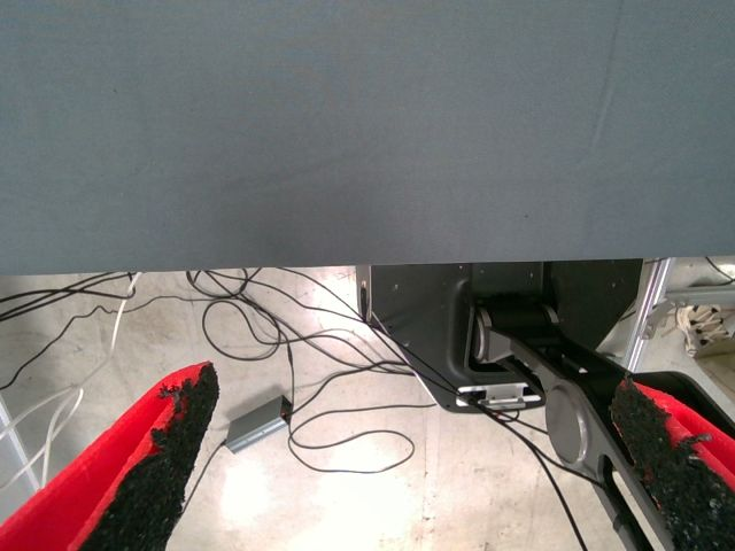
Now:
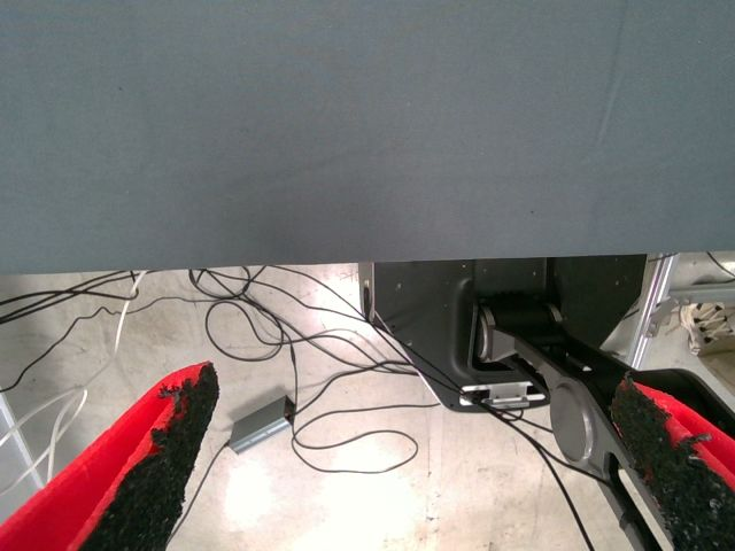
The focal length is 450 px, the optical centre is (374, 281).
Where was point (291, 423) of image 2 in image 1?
[287, 422]
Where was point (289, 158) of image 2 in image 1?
[284, 162]
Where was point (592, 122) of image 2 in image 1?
[586, 127]
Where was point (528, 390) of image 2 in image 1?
[524, 391]
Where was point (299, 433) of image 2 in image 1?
[295, 432]
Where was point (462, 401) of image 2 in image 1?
[458, 401]
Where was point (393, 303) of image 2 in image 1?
[390, 304]
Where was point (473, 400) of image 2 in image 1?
[469, 400]
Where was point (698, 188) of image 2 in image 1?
[692, 194]
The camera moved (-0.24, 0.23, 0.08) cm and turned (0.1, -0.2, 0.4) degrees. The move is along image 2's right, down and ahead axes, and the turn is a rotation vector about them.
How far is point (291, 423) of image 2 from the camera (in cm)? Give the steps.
In image 1: (287, 422)
Lens distortion: small
With the camera's turn undone = (287, 422) rotated by (-0.1, 0.2, -0.4) degrees = (290, 423)
Parallax in x = 290 - 291 = -1 px, too small to triangulate
Estimated depth ≈ 143.2 cm
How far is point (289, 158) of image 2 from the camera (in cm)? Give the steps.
In image 1: (284, 162)
Lens distortion: small
With the camera's turn undone = (284, 162) rotated by (-0.1, 0.2, -0.4) degrees = (285, 164)
Parallax in y = 164 - 158 = 6 px, too small to triangulate
Estimated depth ≈ 25.6 cm
